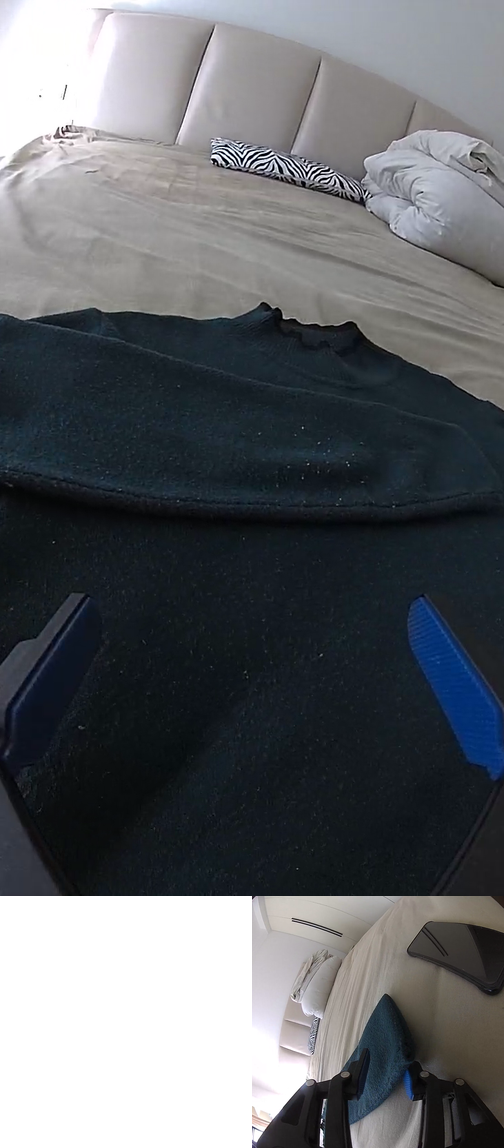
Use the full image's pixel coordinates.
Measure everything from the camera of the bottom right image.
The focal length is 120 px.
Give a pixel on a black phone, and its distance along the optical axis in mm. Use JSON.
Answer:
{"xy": [465, 954], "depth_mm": 83}

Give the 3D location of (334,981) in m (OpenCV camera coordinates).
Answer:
(-0.413, -0.374, 1.030)

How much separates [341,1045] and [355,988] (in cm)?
16.2

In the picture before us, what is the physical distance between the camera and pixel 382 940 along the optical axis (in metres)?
0.266

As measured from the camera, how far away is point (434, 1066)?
0.093 metres

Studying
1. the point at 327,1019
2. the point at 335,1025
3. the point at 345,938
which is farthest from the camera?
the point at 345,938

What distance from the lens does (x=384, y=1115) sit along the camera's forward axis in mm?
119

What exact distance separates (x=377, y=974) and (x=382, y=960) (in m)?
0.035

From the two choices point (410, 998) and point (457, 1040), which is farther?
point (410, 998)

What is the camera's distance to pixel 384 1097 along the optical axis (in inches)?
4.84

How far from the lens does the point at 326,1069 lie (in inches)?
16.60

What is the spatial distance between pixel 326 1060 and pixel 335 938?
190.4 centimetres

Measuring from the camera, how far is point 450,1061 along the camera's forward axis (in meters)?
0.081

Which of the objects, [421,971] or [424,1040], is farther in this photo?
[421,971]

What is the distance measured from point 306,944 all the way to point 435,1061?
2433 millimetres

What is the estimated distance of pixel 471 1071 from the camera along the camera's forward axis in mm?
63

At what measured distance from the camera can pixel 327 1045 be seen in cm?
49.1

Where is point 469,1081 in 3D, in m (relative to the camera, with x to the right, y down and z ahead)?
(0.067, 0.045, 0.062)
